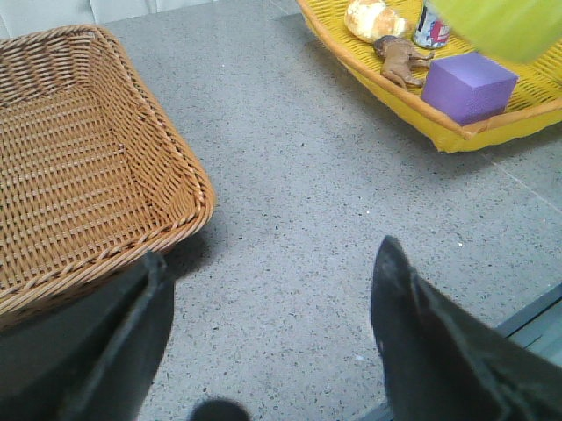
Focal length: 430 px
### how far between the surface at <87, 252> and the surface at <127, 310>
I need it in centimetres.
about 27.6 cm

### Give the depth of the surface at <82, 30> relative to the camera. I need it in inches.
about 18.9 in

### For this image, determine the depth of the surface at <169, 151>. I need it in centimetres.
about 34.8 cm

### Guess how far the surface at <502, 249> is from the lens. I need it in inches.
about 14.2 in

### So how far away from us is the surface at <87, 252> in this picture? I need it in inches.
about 13.2 in

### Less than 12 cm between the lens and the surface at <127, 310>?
yes

